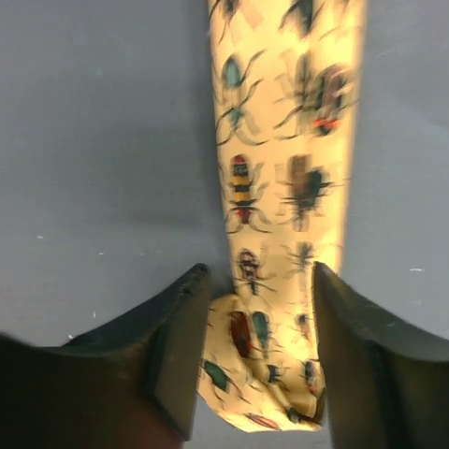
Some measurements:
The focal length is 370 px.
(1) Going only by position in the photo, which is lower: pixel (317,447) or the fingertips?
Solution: Pixel (317,447).
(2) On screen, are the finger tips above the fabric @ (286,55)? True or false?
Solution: False.
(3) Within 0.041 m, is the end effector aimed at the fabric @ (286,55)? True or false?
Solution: False.
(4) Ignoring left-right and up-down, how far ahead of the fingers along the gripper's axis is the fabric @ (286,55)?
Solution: 4 cm.
